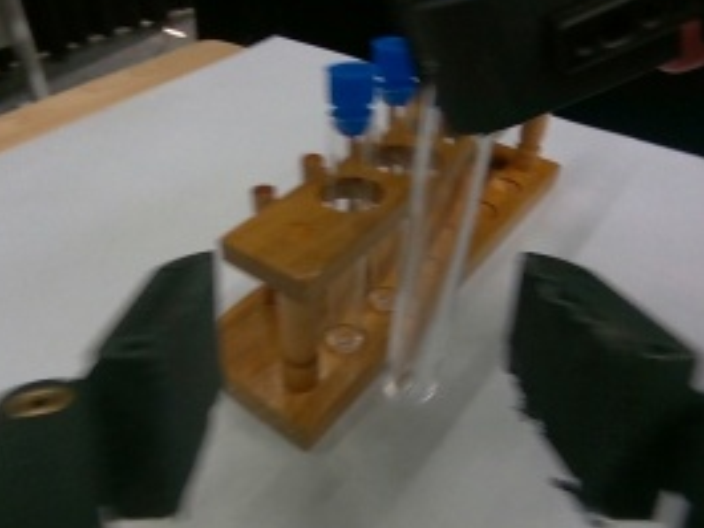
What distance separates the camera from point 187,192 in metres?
0.35

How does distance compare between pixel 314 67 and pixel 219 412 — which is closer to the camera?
pixel 219 412

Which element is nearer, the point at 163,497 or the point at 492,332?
the point at 163,497

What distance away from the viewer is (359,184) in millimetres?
196

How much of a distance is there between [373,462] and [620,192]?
0.813ft

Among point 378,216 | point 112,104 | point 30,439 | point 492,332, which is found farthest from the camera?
point 112,104

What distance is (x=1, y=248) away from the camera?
0.979 feet

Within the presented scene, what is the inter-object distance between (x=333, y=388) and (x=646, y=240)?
0.21 m

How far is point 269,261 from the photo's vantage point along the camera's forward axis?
0.555 feet

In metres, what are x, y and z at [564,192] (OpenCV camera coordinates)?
(0.129, -0.044, 0.363)

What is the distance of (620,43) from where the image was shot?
0.09 metres

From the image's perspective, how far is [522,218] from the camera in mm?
335

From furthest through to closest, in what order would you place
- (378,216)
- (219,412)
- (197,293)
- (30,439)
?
(219,412)
(378,216)
(197,293)
(30,439)

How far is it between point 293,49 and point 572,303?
0.50 meters

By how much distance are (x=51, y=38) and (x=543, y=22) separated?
232.4 centimetres

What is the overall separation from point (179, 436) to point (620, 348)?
0.06 metres

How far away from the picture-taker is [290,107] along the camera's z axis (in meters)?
0.44

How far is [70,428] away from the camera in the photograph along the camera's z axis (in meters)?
0.06

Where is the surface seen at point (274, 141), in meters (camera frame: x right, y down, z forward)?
(-0.054, -0.085, 0.400)

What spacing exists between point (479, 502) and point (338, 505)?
0.05 meters

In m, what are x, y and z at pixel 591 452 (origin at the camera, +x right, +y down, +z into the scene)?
(0.032, 0.026, 0.079)

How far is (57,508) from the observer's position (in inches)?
1.99

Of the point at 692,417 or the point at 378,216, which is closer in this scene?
the point at 692,417
